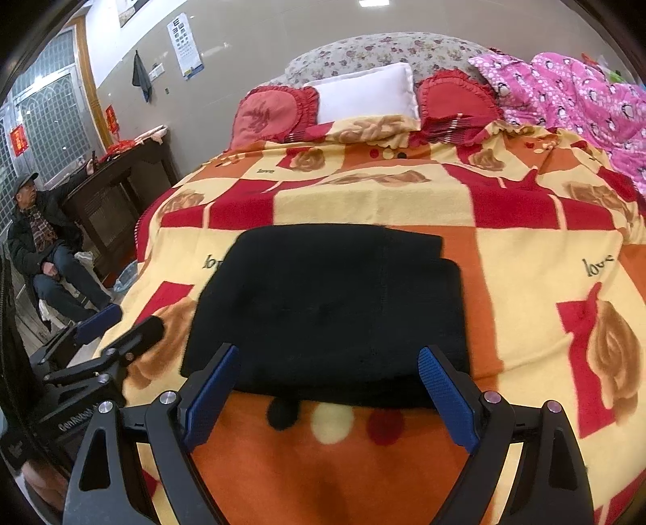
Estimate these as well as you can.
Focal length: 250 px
- Is the spot at (429, 377) farther from the camera than the spot at (357, 313)? Return a boolean.
- false
- How far does the pants at (331, 311) sit from the spot at (142, 181)? Tell me briefly.
- About 236.6 cm apart.
- Report the point-to-point distance between the spot at (193, 305) and the spot at (389, 83). Answer in a sentence.
- It comes to 80.8 cm.
- What's the distance from my viewpoint to the spot at (200, 467)? Answer in a sentence.
- That's 13.6 cm.
- Where along the depth axis is the pants at (331, 311), counting from the camera? Tell me briefly.
- 16.8 cm.
- What distance is there between the spot at (429, 377) and the spot at (200, 467)? Tell me briefly.
- Around 18.7 cm, point to point.
- Less than 100 cm from the camera: is that where the spot at (142, 181) is? Return a boolean.
- false
- Please report the distance between the lens and the spot at (383, 452). Tell me briefly.
- Somewhere near 13.2 cm.
